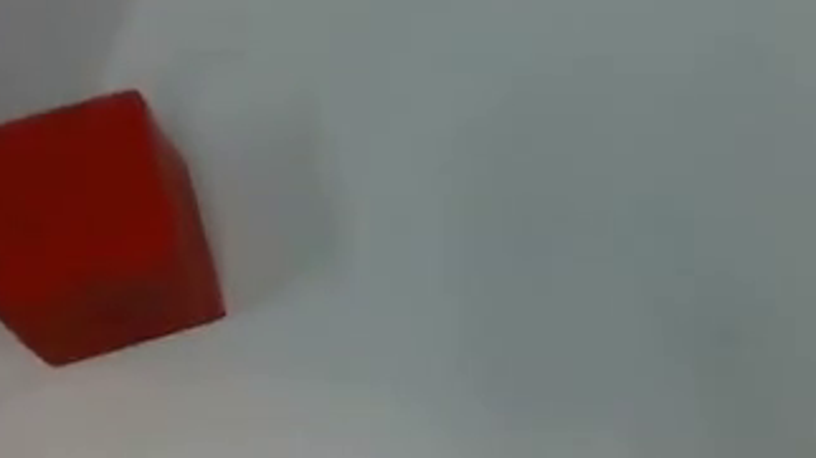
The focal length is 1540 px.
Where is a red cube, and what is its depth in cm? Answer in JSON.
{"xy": [82, 223], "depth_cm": 38.7}
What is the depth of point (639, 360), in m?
0.423
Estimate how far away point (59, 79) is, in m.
0.457
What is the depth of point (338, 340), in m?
0.426
